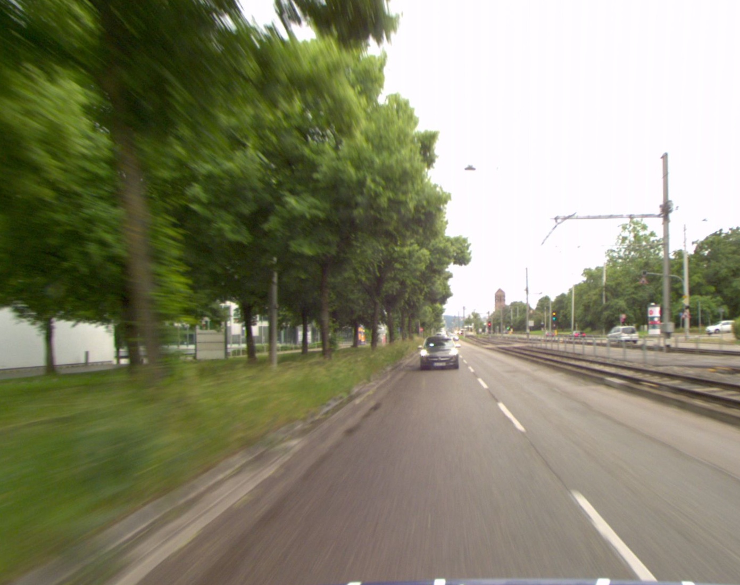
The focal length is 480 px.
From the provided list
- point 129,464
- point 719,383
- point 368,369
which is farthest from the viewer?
point 368,369

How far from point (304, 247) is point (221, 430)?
8.47m

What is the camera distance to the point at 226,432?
18.3 ft

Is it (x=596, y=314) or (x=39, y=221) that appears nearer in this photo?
(x=39, y=221)

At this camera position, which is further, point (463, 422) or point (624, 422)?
point (463, 422)

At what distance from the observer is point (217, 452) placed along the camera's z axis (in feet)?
17.6

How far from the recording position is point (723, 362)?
16377mm

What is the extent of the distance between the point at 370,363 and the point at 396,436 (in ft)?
27.8

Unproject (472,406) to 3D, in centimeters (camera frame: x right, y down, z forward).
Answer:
(233, 254, 1036)

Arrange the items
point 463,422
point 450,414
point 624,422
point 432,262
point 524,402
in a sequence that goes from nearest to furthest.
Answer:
point 624,422
point 463,422
point 450,414
point 524,402
point 432,262

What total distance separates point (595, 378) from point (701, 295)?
204ft

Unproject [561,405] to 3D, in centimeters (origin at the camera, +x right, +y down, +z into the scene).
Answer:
(412, 240, 965)

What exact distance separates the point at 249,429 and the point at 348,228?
44.1 ft

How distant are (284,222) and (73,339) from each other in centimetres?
3585

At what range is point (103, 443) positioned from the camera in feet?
14.3

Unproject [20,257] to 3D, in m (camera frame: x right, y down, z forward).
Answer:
(-8.87, -0.81, 14.27)

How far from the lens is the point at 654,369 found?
1557 cm

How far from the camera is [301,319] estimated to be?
42.7m

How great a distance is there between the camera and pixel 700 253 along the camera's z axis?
7159 cm

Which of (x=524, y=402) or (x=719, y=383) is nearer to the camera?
(x=524, y=402)

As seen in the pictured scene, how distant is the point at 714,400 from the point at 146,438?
1071cm

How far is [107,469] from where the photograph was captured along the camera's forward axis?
155 inches

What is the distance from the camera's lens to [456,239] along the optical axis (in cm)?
2606
